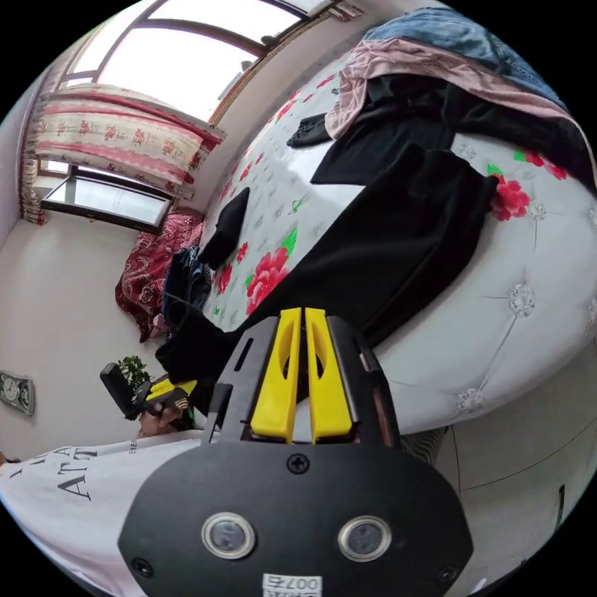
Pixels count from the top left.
Query: Assess if point (457, 395) is at a larger distance from the camera than point (425, 371). True or false?
Result: false
Query: Assess if point (327, 178) is at a larger distance from the camera than point (201, 217). True or false?
Result: false
Query: Assess if point (124, 362) is at a larger distance from the camera than point (378, 197). True or false?
Result: true
Query: Give me the range from the camera to point (407, 215). (in mm)
Result: 210
Query: Estimate the distance that separates point (327, 178) and point (407, 215). (in mm)
Result: 255
Query: Give an estimate of the distance between point (425, 371) and point (201, 217). (in mm)
Result: 2129
